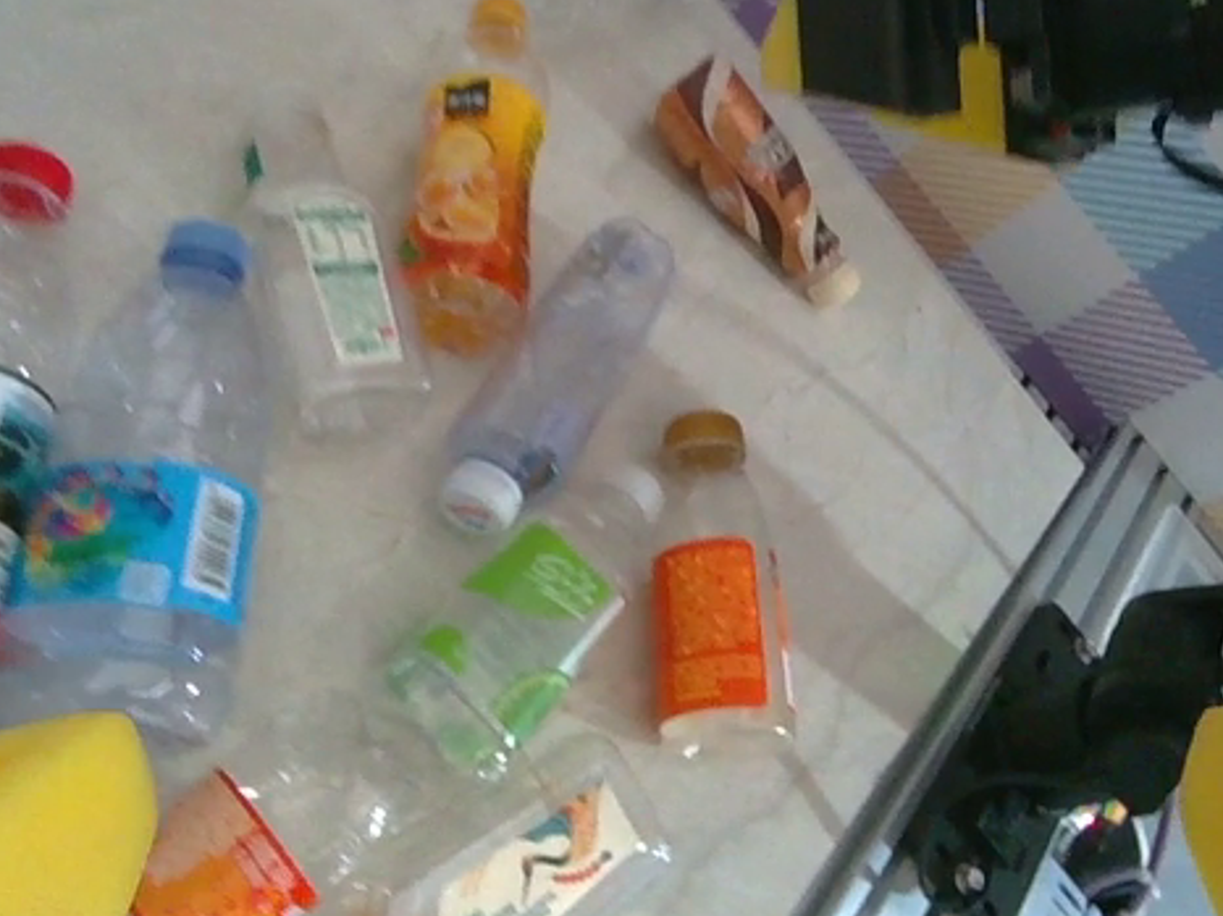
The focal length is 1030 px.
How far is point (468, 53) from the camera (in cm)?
56.0
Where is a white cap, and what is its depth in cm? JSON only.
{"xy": [481, 497], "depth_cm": 42.0}
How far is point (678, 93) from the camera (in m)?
0.592
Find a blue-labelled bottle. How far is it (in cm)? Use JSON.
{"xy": [132, 576], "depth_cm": 31.1}
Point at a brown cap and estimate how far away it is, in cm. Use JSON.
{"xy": [704, 439], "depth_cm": 49.6}
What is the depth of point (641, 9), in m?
0.693
